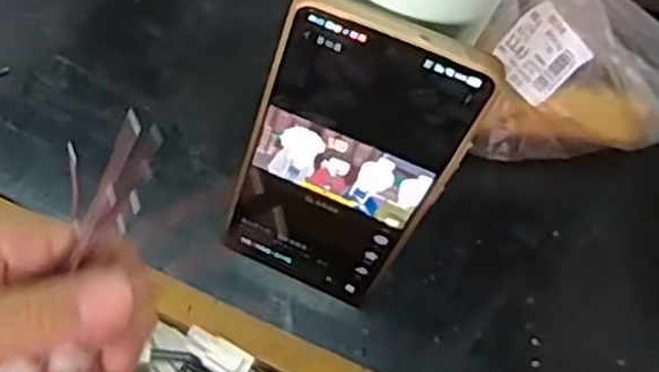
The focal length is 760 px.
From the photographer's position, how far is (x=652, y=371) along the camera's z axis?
42.0 centimetres

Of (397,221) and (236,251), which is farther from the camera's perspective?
(236,251)

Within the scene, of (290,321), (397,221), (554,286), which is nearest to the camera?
(397,221)

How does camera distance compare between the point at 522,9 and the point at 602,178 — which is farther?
the point at 602,178

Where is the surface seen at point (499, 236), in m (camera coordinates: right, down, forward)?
(0.089, 0.027, 0.436)

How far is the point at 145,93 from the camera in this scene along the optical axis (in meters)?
0.430

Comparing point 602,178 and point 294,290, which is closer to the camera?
point 294,290

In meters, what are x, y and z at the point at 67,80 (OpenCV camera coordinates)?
(-0.152, -0.061, 0.422)

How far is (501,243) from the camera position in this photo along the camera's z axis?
434 mm

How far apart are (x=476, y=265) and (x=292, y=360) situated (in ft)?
0.391

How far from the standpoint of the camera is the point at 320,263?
0.383 metres

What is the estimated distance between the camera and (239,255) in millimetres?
399

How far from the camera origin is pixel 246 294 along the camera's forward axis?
38.9 cm

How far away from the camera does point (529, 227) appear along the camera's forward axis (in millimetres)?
443

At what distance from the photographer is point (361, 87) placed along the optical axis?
0.464m

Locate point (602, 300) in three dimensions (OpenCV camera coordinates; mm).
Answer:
(138, 59, 432)

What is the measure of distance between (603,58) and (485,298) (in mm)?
133

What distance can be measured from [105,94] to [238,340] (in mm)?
165

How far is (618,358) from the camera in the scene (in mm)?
419

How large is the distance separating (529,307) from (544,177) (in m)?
0.078

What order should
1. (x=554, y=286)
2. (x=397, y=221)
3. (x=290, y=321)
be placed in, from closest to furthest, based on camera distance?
(x=397, y=221)
(x=290, y=321)
(x=554, y=286)

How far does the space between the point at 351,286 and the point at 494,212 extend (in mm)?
99

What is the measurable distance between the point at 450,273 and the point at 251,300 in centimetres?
10.7
